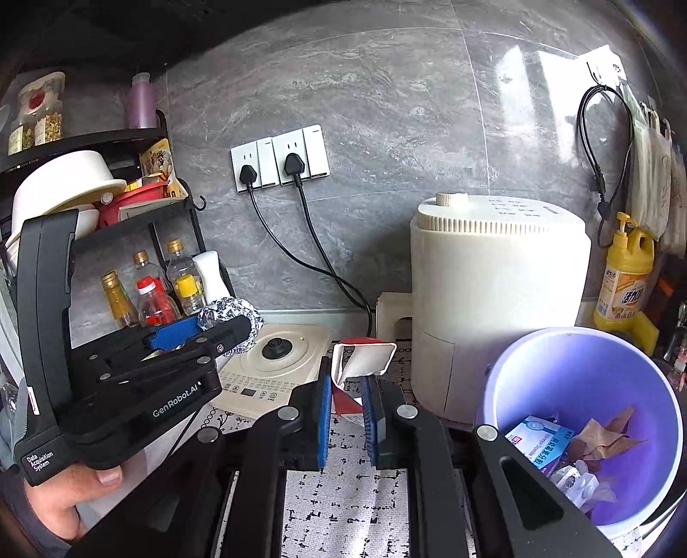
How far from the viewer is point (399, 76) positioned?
30.3 centimetres

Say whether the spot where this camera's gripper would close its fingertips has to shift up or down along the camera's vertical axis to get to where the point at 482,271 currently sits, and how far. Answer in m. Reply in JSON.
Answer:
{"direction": "up", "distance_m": 0.055}

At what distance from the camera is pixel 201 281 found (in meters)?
0.467

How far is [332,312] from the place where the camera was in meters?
0.515

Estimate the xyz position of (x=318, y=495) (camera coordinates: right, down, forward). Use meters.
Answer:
(-0.028, 0.230, 0.238)

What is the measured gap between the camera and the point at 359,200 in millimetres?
416

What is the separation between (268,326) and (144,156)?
1.611 feet

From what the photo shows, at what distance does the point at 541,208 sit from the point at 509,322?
0.494ft

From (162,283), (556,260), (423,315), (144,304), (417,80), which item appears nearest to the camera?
(556,260)

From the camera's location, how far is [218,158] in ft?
1.372

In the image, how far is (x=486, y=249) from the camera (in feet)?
0.621

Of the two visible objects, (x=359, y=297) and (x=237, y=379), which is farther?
(x=359, y=297)

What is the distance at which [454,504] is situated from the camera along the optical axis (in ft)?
0.131

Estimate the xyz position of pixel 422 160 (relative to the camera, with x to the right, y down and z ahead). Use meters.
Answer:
(0.125, -0.211, 0.365)

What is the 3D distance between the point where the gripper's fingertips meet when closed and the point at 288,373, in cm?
30.2

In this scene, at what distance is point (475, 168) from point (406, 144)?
117mm

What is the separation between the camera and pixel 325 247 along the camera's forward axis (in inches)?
18.38

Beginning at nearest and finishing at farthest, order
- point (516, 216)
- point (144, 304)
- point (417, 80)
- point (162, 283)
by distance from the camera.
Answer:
point (516, 216) → point (417, 80) → point (144, 304) → point (162, 283)

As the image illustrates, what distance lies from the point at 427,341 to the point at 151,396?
0.258 m

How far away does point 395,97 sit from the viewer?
1.061 ft

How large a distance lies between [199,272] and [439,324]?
432mm

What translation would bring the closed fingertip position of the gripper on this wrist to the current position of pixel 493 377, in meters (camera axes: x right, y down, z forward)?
(0.105, 0.022, 0.029)

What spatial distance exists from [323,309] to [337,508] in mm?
370

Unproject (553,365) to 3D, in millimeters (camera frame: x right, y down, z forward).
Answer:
(201, 68, 186)

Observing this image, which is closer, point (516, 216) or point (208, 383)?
point (208, 383)

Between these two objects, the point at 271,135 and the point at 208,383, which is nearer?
the point at 208,383

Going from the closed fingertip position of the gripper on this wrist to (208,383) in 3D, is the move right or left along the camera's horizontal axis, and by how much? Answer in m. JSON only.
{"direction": "left", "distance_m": 0.063}
